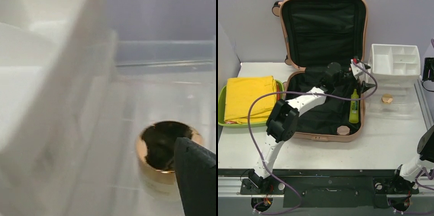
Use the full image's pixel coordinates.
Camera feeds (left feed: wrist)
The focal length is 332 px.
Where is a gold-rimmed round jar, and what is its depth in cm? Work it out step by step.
Pixel: (164, 146)
Opposite edges: (148, 191), (177, 122)
Span in the image = sqrt((177 - 148)^2 + (191 - 122)^2) = 75 px
Physical span: about 6.5 cm
Distance = focal length * physical span / span in the image = 332 * 6.5 / 75 = 28.8 cm
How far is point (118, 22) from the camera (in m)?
0.561
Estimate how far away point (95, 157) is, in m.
0.423
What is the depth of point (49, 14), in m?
0.287
